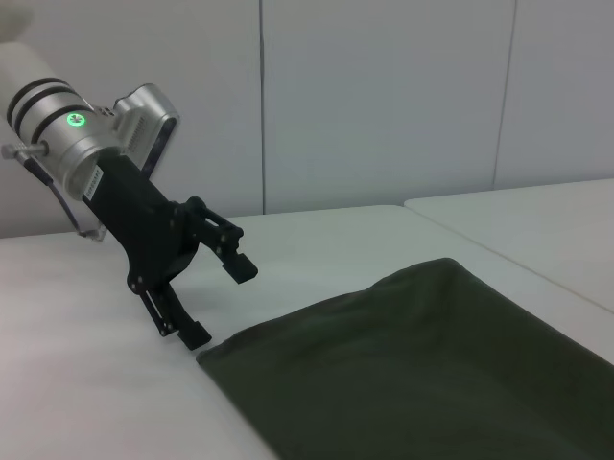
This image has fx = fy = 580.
Q1. Range to the spot at pixel <264, 168>, in m?
A1. 0.789

Q2. Which is farther out, the spot at pixel <278, 63> or the spot at pixel <455, 343>?
A2. spot at pixel <278, 63>

Q3. please estimate depth for the spot at pixel <452, 333>
Give it in m.
A3. 0.464

